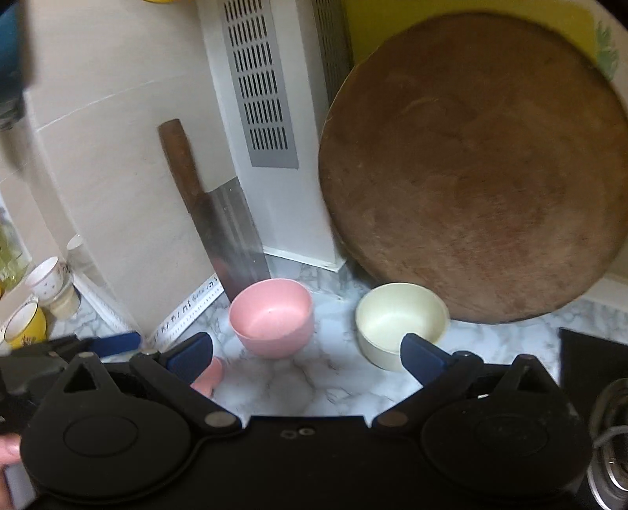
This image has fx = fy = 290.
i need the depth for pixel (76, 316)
The depth is 516 millimeters.

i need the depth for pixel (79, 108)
The depth is 192 millimeters.

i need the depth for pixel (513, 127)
The depth is 192 millimeters.

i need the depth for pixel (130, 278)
The depth is 304 millimeters.

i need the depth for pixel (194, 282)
The depth is 396 millimeters.

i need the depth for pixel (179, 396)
The depth is 64 millimeters.

